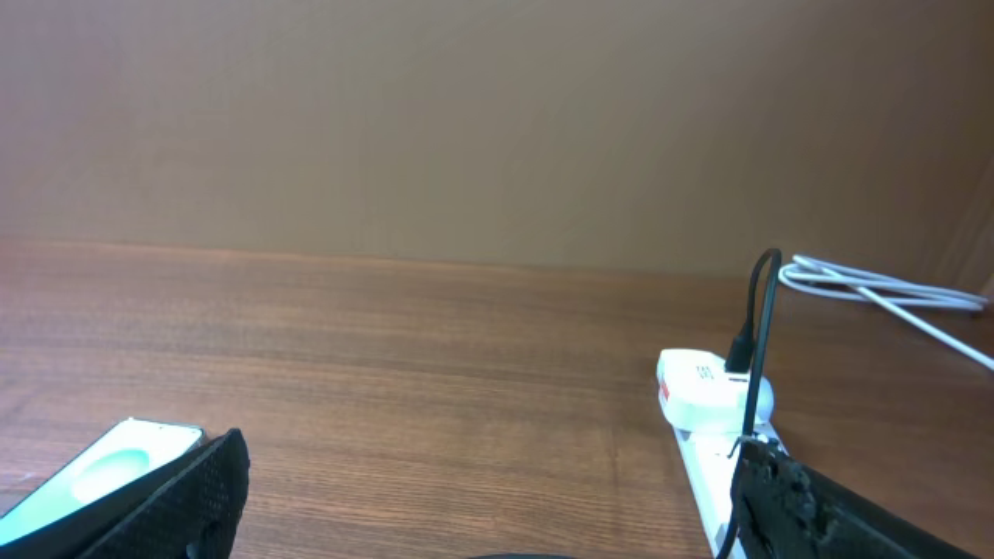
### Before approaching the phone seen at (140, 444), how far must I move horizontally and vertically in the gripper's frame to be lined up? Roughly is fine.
Go 24 centimetres to the left and 17 centimetres down.

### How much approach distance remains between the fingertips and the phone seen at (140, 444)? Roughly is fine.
18 centimetres.

